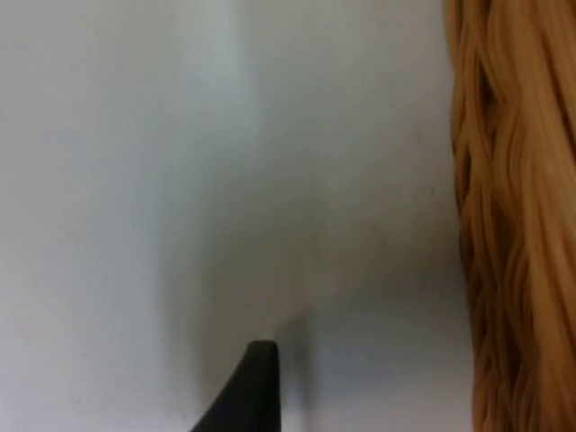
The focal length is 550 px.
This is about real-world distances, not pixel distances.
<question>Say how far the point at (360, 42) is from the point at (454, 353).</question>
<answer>74 mm.</answer>
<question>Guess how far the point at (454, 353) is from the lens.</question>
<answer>132 mm.</answer>
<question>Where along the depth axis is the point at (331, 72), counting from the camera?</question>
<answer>117 mm.</answer>
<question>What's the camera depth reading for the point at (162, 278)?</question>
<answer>114 mm.</answer>
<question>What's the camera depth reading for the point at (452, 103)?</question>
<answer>122 mm.</answer>
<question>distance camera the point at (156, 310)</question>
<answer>114 mm.</answer>
